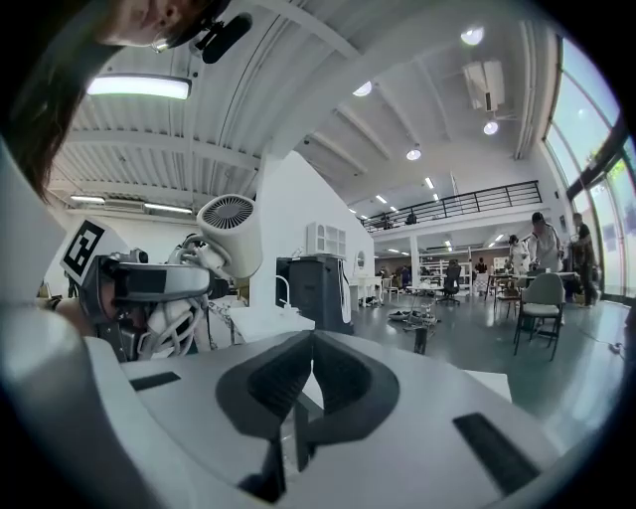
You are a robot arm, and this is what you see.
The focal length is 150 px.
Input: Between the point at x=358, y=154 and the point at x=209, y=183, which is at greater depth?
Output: The point at x=358, y=154.
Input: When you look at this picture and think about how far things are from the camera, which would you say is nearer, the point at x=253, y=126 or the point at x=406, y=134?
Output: The point at x=253, y=126.
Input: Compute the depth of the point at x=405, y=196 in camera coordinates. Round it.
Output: 7.4m.
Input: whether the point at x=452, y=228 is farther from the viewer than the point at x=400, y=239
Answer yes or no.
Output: No.
